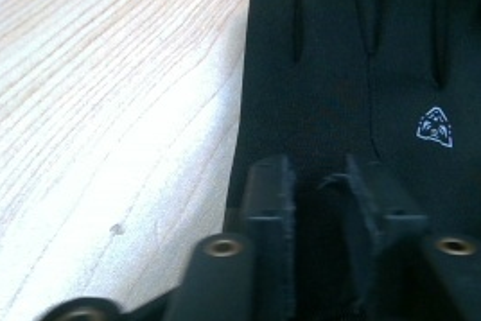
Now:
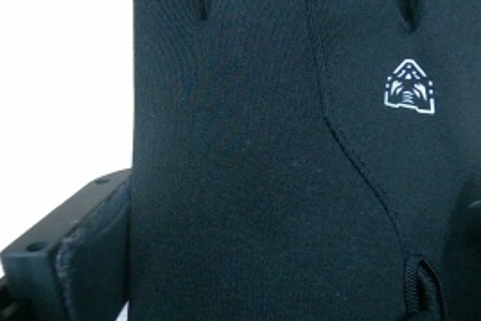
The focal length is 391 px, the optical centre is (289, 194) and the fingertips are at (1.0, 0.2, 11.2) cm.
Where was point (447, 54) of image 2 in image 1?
[463, 108]
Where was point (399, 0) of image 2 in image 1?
[432, 67]
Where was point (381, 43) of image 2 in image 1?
[417, 94]
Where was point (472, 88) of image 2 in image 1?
[480, 134]
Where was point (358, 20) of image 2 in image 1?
[402, 76]
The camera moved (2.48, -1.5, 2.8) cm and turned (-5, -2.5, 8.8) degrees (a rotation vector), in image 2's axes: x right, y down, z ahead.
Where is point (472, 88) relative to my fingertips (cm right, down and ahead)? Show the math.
Same point in image 1: (480, 134)
Lens distortion: small
Without the rotation = (480, 134) rotated by (5, 2.5, -8.8) degrees = (491, 65)
Shift in y = 65 − 88 = -23 px
Pixels from centre = 65 − 194 = -129 px
Depth = (focal length × move down − pixels from centre × move ahead) / shift = (391 × (-1.5) − (-129) × 2.8) / (-23) = (-586.5 − (-361.2)) / (-23) = -225.3 / (-23) = 9.8 cm
Right of the camera = (x − centre x) × depth / focal length = (472 − 289) × 9.8 / 391 = 4.6 cm
Down from the camera = (y − centre y) × depth / focal length = (88 − 194) × 9.8 / 391 = -2.7 cm
Offset = (right, down, depth) − fingertips = (4.6, -2.7, 9.8) − (1.0, 0.2, 11.2) = (3.6, -2.9, -1.4) cm
Between the fingers? no
